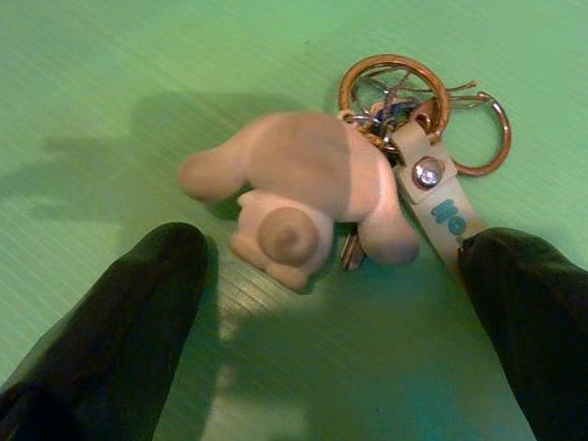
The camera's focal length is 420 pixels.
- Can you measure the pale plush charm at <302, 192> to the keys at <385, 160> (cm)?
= 2.2
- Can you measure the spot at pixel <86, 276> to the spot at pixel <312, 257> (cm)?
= 5.9
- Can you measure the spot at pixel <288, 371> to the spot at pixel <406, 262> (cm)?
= 3.8
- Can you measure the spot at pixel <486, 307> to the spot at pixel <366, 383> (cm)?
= 3.3
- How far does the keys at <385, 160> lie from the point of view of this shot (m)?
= 0.097
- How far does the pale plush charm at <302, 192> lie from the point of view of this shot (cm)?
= 9.0
